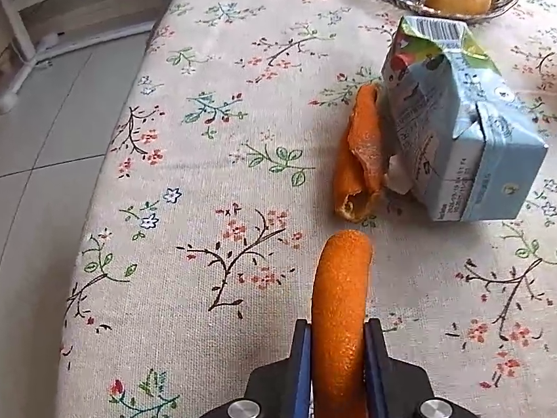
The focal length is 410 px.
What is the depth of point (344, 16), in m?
0.288
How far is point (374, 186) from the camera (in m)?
0.172
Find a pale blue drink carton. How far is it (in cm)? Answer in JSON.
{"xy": [459, 132], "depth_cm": 13.8}
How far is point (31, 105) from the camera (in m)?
0.925
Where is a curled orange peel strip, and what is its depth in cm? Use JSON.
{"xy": [341, 329], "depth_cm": 10.6}
